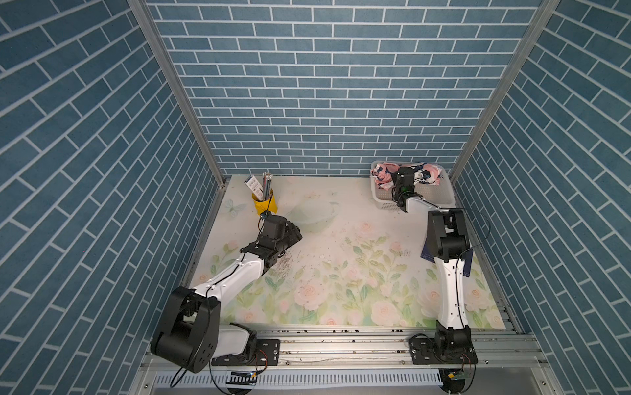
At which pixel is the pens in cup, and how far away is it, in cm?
(267, 178), 99.9 cm
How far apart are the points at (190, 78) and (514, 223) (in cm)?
127.5
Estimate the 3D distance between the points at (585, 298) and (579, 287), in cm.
2.7
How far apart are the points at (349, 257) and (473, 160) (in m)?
0.72
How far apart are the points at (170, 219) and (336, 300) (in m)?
0.66
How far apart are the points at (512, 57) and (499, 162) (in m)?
0.36
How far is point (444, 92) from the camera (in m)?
0.92
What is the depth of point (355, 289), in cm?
88.3
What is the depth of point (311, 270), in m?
0.93
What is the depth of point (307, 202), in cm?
114.5
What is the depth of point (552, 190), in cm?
71.3
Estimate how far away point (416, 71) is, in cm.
86.5
